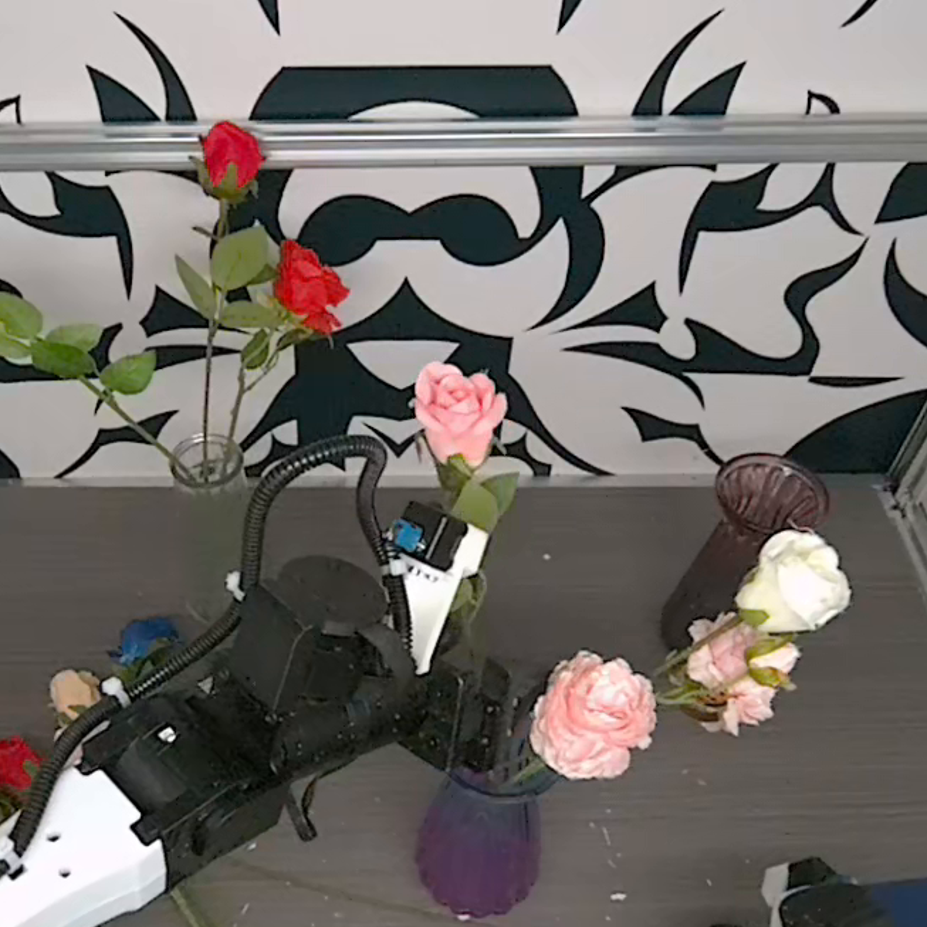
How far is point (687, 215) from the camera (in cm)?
104.7
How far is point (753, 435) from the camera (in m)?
1.26
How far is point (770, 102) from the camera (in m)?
0.95
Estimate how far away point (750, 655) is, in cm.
63.2
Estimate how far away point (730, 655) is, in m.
0.66
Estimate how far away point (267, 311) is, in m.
0.94
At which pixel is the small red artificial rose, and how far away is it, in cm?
(232, 162), 89.5 cm
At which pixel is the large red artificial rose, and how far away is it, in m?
(310, 291), 0.931 m
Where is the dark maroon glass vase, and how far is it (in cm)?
(763, 497), 98.7 cm
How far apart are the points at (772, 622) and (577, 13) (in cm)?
58.0
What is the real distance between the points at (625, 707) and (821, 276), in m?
0.67
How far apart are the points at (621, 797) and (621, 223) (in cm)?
55.0
